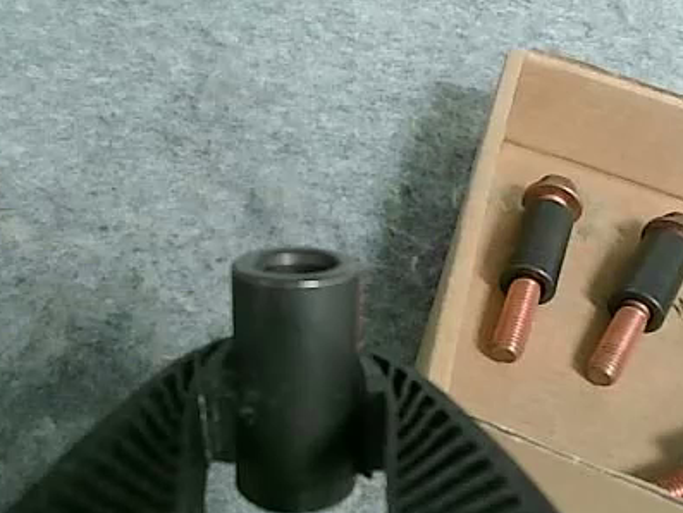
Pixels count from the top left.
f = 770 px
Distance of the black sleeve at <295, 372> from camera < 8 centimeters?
No.
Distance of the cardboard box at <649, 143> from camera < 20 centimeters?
No.
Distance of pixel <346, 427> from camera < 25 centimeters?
Yes.
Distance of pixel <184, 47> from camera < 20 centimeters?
No.
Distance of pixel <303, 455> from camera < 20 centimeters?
Yes.
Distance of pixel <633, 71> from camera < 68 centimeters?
Yes.
